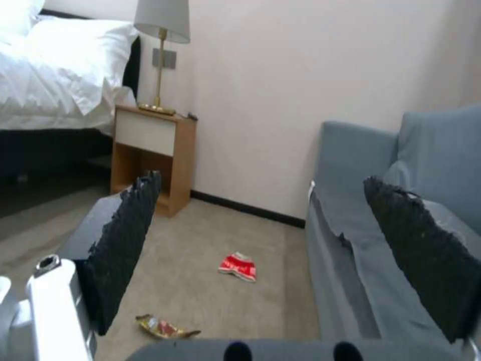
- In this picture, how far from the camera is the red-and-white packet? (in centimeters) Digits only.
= 112.9
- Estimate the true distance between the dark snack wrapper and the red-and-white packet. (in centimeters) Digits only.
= 44.1
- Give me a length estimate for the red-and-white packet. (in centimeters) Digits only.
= 15.8
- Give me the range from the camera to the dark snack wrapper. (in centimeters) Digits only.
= 75.0
